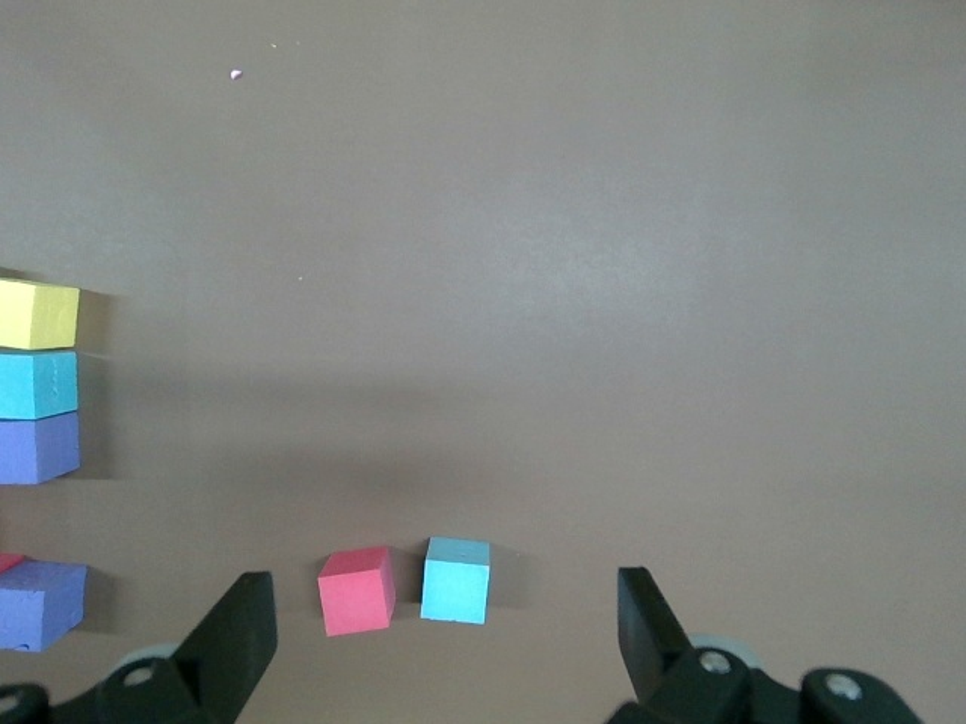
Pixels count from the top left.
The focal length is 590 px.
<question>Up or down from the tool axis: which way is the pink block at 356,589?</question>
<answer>Down</answer>
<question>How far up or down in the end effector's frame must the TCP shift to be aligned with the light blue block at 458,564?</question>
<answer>Down 17.3 centimeters</answer>
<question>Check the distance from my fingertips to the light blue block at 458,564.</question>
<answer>About 40.8 centimeters</answer>
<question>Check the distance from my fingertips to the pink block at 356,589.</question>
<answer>About 42.7 centimeters</answer>
